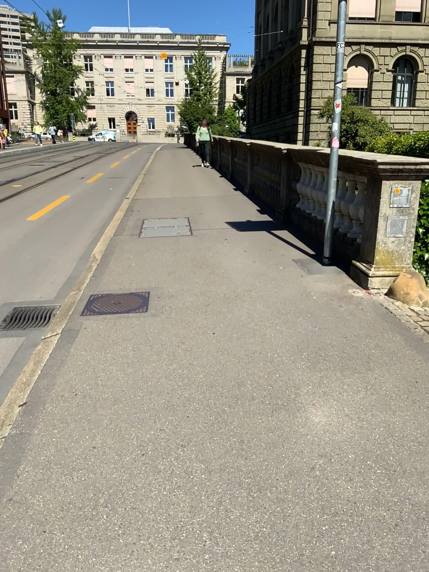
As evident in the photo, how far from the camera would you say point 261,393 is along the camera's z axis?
8.27 feet

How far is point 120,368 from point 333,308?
1745 millimetres

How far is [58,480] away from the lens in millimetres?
1942

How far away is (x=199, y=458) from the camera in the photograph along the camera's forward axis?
2043 millimetres

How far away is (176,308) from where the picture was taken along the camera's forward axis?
3740 mm

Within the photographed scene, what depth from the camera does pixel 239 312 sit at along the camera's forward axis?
364 cm

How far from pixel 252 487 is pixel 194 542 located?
0.33 meters

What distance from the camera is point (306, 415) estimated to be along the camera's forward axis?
2.32 meters

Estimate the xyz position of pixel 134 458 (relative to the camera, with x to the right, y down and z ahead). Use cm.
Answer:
(-35, 75, 206)

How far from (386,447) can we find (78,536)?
4.30 ft

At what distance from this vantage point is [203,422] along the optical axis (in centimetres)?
229

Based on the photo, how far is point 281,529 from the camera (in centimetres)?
167

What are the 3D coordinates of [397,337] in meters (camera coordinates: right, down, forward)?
(1.21, 0.35, 3.17)

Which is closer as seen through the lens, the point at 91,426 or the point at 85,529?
the point at 85,529

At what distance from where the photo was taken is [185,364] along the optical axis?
2854 mm

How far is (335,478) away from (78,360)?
1716 millimetres

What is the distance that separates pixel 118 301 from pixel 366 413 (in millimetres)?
2206

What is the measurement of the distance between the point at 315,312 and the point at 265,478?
1.88 m

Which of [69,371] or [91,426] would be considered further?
[69,371]

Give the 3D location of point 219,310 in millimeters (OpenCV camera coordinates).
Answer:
(28, 204, 3693)

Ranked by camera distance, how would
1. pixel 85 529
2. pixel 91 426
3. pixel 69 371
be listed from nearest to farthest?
pixel 85 529 < pixel 91 426 < pixel 69 371

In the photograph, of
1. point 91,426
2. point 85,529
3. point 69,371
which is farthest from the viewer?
point 69,371
